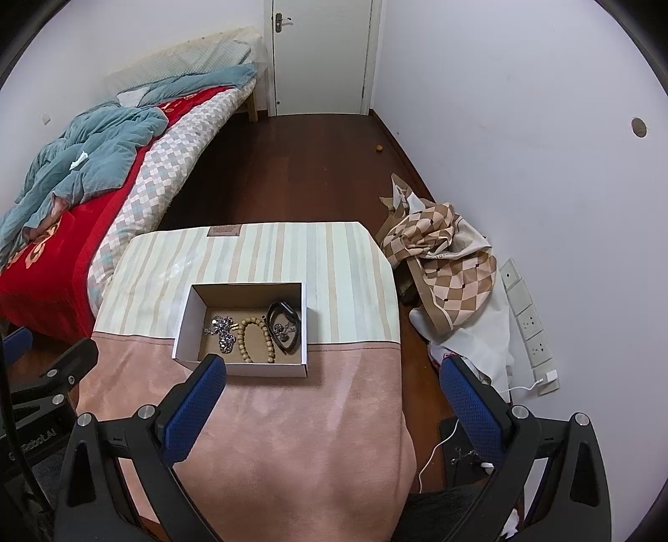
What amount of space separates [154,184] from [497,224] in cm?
111.7

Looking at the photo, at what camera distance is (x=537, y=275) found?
1.874ft

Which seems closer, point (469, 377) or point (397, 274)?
point (469, 377)

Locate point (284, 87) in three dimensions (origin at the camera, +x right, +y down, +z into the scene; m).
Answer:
(-0.415, -1.711, 1.743)

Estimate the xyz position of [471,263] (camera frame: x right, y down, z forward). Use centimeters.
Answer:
(44.2, -6.3, 73.0)

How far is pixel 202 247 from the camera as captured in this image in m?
0.474

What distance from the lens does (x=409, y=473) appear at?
0.954 feet

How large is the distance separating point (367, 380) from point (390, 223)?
0.688 m

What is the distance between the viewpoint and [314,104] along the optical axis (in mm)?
1928

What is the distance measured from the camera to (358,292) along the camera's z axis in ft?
1.426

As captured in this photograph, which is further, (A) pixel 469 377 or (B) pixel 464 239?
(B) pixel 464 239

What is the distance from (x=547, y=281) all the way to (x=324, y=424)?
2.218ft

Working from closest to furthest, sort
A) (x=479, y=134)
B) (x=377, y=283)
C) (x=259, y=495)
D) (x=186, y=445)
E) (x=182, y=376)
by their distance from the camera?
(x=186, y=445)
(x=259, y=495)
(x=182, y=376)
(x=377, y=283)
(x=479, y=134)

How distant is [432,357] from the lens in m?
0.745

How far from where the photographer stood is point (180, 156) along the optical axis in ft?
2.320

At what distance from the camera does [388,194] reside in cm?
133.2

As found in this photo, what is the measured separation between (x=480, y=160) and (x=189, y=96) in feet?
5.477

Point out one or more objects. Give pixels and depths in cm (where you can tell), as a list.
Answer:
- wooden bead bracelet [255,340]
- silver chain [223,332]
- black band [284,323]
- open white cardboard box [188,321]: 33.2 cm
